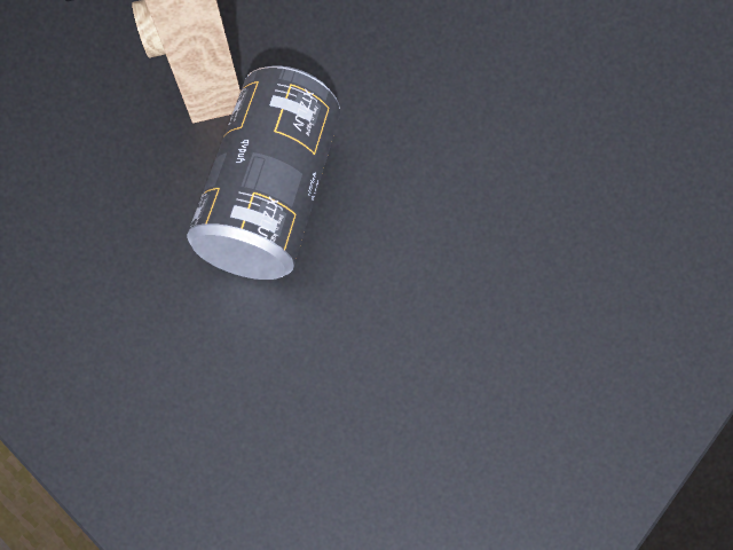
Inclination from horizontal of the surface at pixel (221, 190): 25 degrees
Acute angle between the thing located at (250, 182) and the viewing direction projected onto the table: 14 degrees
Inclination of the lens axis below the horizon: 67 degrees
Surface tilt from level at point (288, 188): 42 degrees
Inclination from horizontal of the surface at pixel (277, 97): 1 degree
